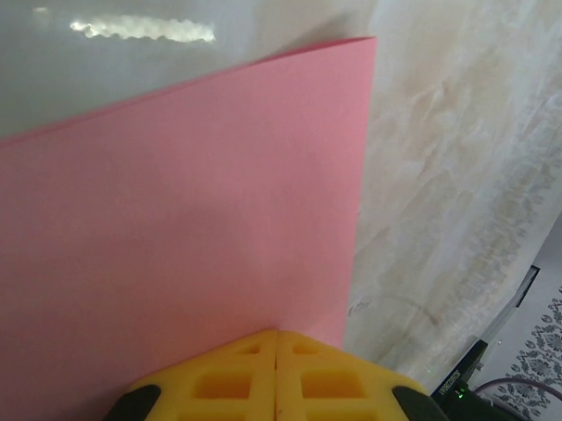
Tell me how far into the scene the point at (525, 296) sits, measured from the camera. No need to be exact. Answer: Roughly 23 inches from the viewpoint.
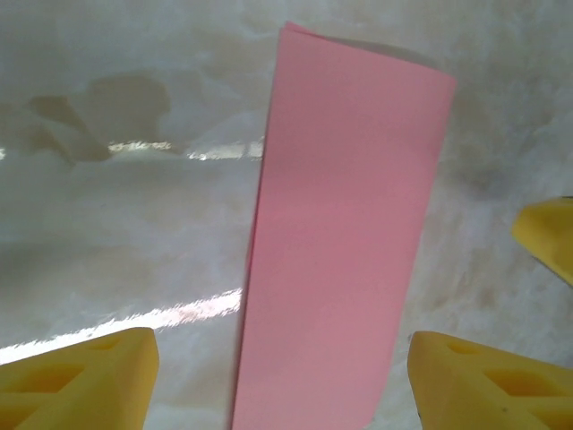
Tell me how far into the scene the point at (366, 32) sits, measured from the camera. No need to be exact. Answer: Roughly 6 inches from the viewpoint.
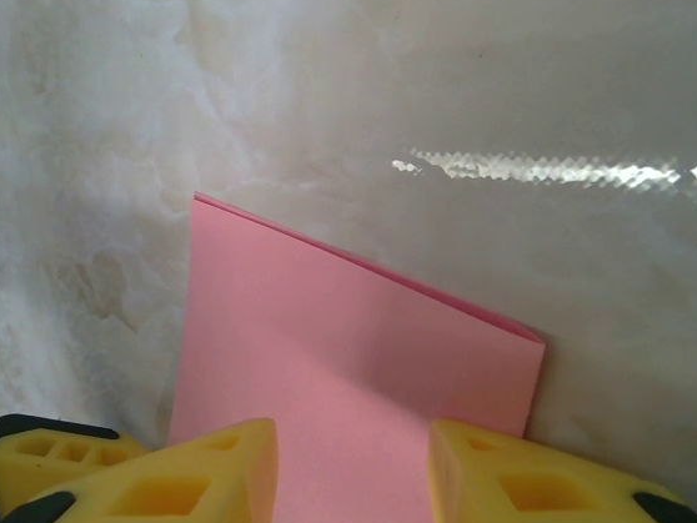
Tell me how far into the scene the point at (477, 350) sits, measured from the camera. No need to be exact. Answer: Roughly 3 inches from the viewpoint.
